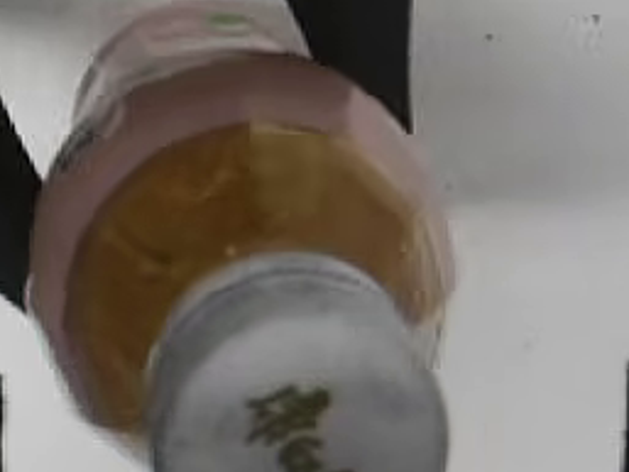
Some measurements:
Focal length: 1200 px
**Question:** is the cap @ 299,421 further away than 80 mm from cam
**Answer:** yes

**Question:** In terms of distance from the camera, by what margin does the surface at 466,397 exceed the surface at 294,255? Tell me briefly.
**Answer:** By about 224 mm.

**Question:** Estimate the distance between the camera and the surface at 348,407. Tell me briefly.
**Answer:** Roughly 115 mm from the viewpoint.

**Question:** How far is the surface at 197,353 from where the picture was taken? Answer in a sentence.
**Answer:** The depth is 114 mm.

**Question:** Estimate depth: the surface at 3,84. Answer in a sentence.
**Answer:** It's about 315 mm away.

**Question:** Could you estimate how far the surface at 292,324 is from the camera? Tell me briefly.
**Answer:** Around 114 mm.

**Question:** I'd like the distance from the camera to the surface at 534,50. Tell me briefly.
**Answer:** 335 mm or so.

